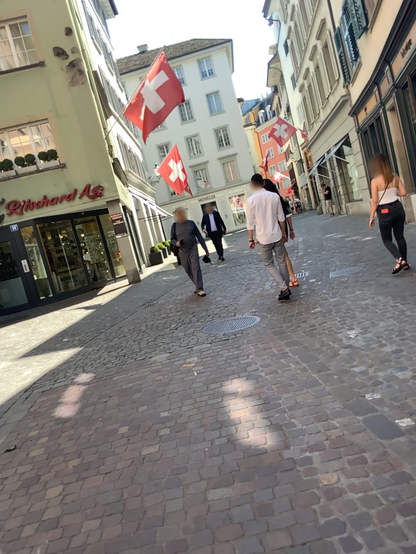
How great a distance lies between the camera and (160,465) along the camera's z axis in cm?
264

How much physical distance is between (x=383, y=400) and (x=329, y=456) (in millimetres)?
672

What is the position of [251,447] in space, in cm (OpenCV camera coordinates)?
(24, 98, 261)

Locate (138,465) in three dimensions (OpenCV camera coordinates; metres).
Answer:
(-0.41, 1.12, 2.70)

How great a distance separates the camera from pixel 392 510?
6.22ft

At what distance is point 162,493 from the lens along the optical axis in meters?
2.35

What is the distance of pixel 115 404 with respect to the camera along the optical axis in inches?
150

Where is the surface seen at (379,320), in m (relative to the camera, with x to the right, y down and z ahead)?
(1.63, 0.43, 4.40)

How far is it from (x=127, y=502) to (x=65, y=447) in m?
1.04

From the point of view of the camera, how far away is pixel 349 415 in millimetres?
2742

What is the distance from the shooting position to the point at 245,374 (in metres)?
3.82

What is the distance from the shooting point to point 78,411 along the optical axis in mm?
3881

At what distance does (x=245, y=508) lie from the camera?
82.4 inches

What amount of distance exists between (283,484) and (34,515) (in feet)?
4.38

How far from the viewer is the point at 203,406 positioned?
3.34m
